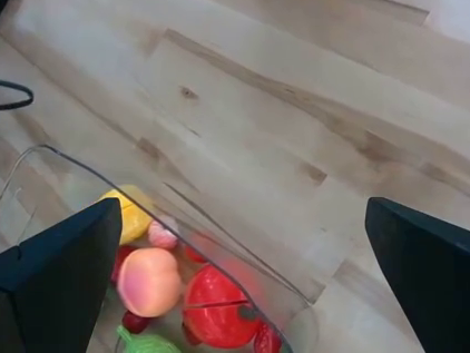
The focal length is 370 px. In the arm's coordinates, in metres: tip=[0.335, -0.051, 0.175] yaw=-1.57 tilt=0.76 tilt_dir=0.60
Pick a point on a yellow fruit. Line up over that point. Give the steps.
Yellow fruit: pixel (136, 218)
Spot straight below the gripper: (351, 230)
Error right in the picture ~ -0.164 m
Error up in the picture ~ 0.011 m
Picture right, in the arm's axes = (cos(yaw), sin(yaw)) = (cos(-1.57), sin(-1.57)) = (0.001, -1.000)
Picture up, in the arm's axes = (-sin(yaw), cos(yaw)) = (1.000, 0.001)
Move = error right * picture right + error up * picture up = -0.164 * (0.001, -1.000) + 0.011 * (1.000, 0.001) = (0.011, 0.164) m
Goal = tip + move = (0.335, -0.051) + (0.011, 0.164) = (0.346, 0.113) m
Length of the move = sqrt(0.011**2 + 0.164**2) = 0.164 m
Lined up before the move (within 0.02 m)? 0.164 >= 0.02, so no
